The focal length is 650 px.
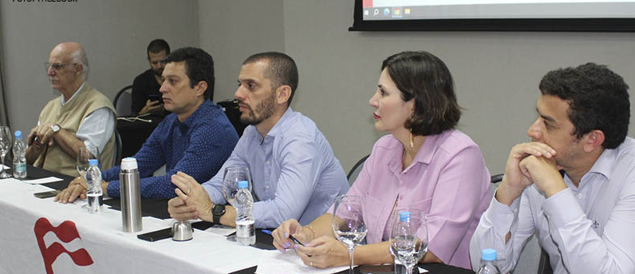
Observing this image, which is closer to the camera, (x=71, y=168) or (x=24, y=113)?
(x=71, y=168)

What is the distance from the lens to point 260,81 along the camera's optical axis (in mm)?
2572

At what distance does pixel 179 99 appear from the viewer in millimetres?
2947

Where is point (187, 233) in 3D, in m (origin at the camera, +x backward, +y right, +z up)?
(-1.97, -0.39, -0.29)

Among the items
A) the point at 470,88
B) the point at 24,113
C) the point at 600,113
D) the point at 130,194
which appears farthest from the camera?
the point at 24,113

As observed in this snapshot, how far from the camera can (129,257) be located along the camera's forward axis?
1952 millimetres

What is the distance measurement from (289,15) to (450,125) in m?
2.80

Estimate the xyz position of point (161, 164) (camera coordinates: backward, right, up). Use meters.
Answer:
(-3.19, -0.76, -0.14)

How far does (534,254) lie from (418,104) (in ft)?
1.97

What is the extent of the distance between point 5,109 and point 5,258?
371cm

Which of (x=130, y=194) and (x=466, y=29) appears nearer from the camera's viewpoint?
(x=130, y=194)

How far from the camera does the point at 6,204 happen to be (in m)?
2.46

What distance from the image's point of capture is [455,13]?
372 cm

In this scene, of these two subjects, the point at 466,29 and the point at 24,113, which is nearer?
the point at 466,29

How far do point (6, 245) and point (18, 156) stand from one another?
618mm

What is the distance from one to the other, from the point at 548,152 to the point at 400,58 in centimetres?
57

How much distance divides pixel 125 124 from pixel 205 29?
6.94 feet

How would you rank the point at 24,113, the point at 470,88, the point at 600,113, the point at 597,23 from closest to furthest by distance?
the point at 600,113
the point at 597,23
the point at 470,88
the point at 24,113

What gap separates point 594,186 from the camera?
70.2 inches

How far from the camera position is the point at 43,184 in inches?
110

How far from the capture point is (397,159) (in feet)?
6.94

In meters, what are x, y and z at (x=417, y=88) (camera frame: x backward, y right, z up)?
(-2.01, 0.31, 0.15)

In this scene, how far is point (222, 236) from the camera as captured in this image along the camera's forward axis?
79.3 inches
